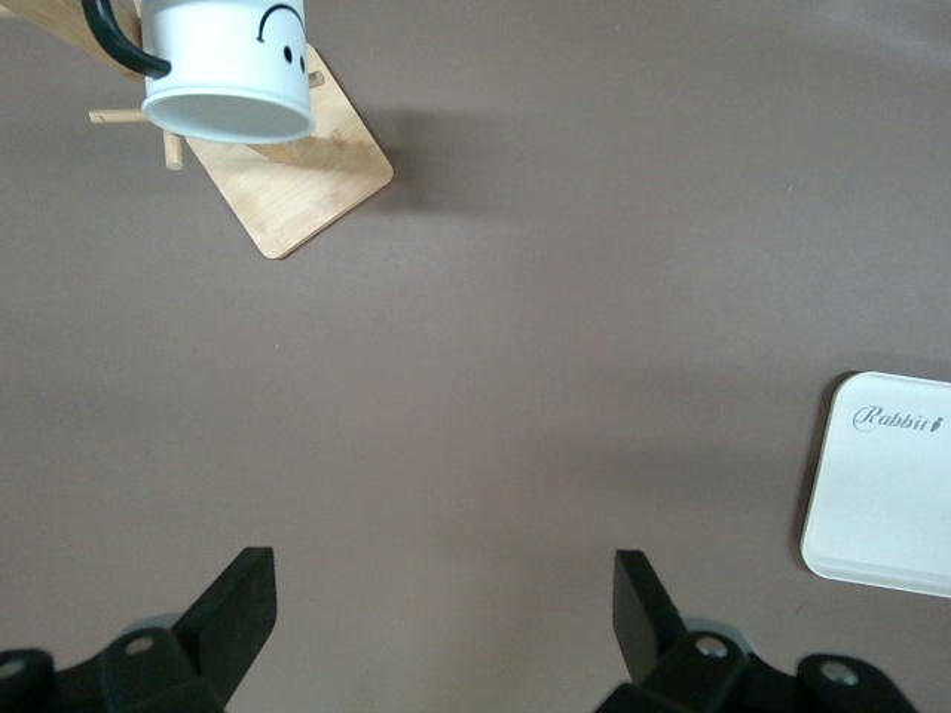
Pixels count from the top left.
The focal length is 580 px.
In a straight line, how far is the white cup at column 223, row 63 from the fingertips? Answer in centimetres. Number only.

28.8

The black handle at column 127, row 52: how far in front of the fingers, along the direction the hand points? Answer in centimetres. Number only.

13.7

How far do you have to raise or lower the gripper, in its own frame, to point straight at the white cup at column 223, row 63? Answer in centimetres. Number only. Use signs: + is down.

-20.8

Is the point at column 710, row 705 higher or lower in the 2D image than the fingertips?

lower

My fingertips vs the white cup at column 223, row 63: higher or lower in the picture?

lower

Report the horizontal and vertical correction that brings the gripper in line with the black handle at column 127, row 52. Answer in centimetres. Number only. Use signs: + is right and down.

-16.5, -20.5

